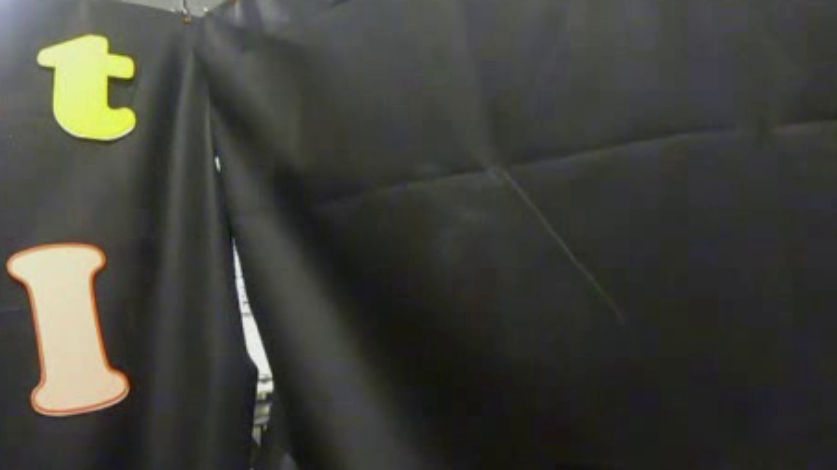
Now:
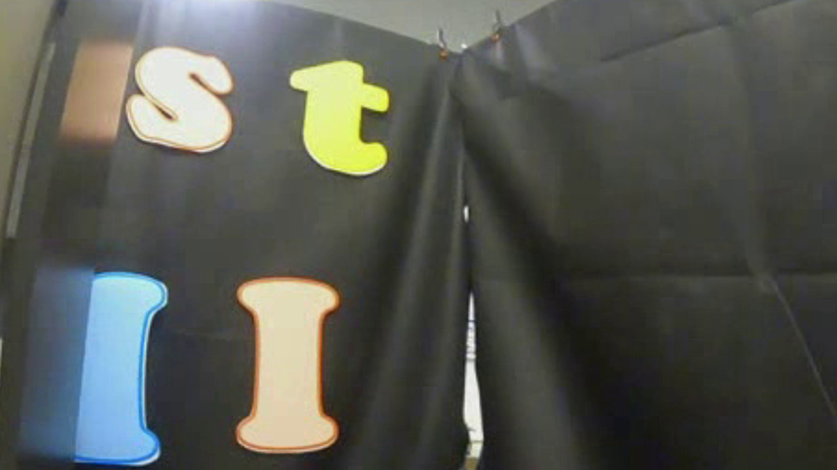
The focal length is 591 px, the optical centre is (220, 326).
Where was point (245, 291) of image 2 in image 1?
[13, 263]
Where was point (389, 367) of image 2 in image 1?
[167, 316]
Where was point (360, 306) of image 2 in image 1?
[127, 262]
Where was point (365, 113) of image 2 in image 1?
[112, 82]
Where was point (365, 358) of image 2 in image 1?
[142, 310]
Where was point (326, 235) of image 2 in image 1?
[85, 200]
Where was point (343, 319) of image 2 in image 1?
[113, 276]
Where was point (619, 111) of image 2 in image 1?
[351, 48]
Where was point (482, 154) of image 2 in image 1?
[225, 104]
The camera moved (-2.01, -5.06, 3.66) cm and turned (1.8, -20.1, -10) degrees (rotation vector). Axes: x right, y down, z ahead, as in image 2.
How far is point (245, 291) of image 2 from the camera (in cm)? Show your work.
Same point in image 1: (13, 263)
Lens distortion: too large to triangulate
Estimated depth ~ 94.2 cm
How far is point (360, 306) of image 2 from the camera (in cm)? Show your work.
Same point in image 1: (127, 262)
Lens distortion: too large to triangulate
Estimated depth ~ 101.1 cm
